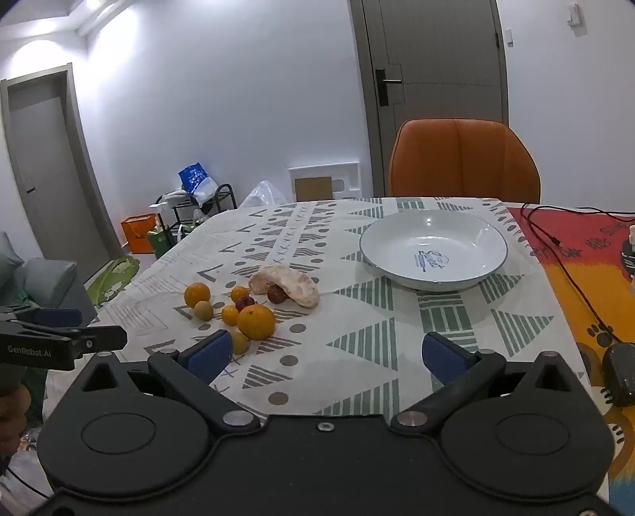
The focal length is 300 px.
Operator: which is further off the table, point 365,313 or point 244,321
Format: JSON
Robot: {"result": "point 244,321"}
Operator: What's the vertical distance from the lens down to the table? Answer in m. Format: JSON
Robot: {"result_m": 0.227}
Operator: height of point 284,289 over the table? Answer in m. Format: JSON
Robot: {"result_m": 0.018}
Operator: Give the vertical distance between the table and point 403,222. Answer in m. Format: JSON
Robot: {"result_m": 0.030}
